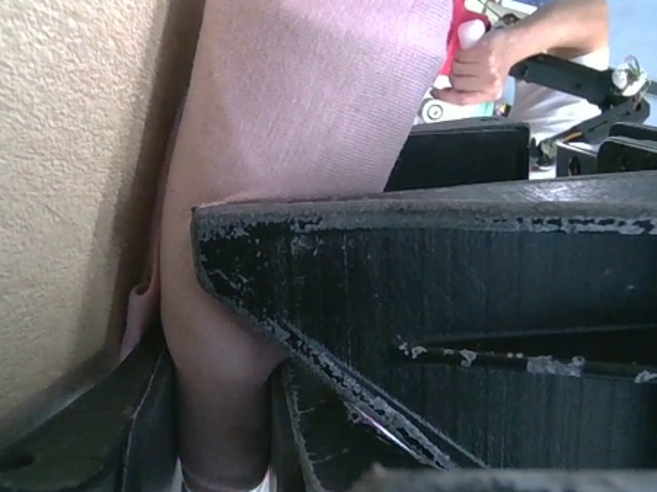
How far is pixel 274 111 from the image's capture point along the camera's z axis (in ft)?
0.308

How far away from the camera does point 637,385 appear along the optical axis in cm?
9.8

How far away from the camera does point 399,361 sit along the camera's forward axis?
97mm

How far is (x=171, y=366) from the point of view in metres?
0.112

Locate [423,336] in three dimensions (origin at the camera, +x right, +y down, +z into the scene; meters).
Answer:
(0.014, 0.013, 0.096)

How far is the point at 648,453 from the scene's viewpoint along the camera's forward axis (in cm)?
10.3

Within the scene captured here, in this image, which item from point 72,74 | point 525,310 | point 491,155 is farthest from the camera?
point 491,155

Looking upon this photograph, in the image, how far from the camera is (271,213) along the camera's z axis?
0.299 ft

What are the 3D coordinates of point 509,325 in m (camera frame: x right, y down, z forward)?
(0.026, 0.011, 0.095)

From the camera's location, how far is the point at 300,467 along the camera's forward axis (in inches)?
2.73

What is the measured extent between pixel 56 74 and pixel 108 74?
0.042 feet

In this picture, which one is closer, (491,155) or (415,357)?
(415,357)

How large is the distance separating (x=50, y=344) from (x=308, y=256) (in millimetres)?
43

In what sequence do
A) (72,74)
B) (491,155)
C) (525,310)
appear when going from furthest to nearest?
1. (491,155)
2. (525,310)
3. (72,74)

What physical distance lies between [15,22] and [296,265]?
0.163ft

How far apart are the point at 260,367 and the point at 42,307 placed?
39 millimetres

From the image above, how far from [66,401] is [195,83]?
0.201 feet

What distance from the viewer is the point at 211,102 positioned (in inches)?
3.68

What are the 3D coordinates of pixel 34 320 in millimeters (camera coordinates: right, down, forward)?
(-42, 11, 87)

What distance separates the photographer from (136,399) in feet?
0.306

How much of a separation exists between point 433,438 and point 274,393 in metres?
0.026

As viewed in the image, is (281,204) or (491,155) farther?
(491,155)
